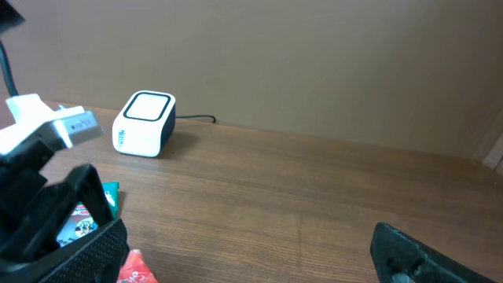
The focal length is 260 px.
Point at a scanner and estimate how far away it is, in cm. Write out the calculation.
Location: (145, 124)
Opposite edges: (116, 119), (173, 127)
Size in the image = √((173 − 116)² + (127 − 119)²) = 58 px
Actual size ≈ 10.3 cm
Depth = focal length × actual size / size in the image = 260 × 10.3 / 58 = 46.2 cm
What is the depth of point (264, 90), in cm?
58.3
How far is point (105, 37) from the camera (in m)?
0.563
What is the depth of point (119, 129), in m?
0.448
